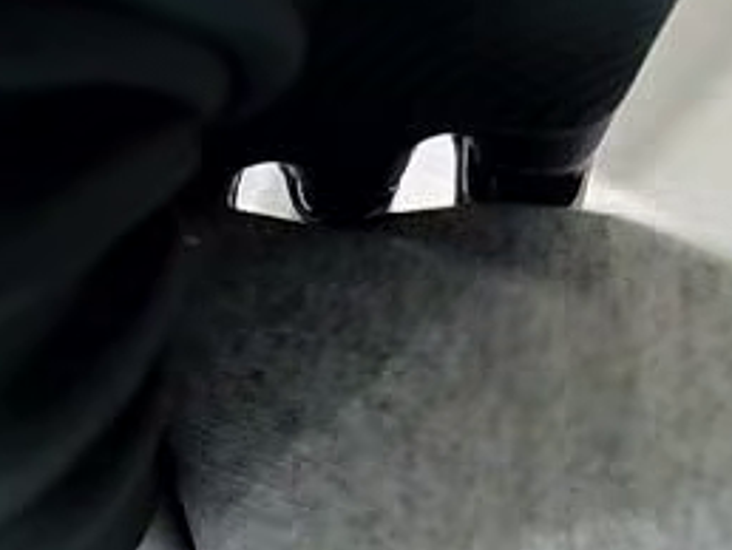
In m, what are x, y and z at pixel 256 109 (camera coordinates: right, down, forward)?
(-0.009, -0.014, 0.080)

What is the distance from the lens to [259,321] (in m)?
0.08

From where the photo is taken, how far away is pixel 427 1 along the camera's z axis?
3.07 inches

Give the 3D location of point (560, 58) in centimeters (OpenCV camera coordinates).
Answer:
(1.7, -1.9, 9.0)

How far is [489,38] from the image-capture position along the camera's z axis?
0.276 feet

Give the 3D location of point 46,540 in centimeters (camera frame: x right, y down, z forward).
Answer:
(-2.7, 2.2, 7.2)

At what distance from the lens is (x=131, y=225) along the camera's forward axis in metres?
0.07

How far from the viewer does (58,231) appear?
2.42 inches

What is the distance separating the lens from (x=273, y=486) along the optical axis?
0.08 metres

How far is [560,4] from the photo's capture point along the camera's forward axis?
8.3cm

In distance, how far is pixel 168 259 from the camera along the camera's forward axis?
0.08 meters

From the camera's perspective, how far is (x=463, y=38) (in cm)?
8.4
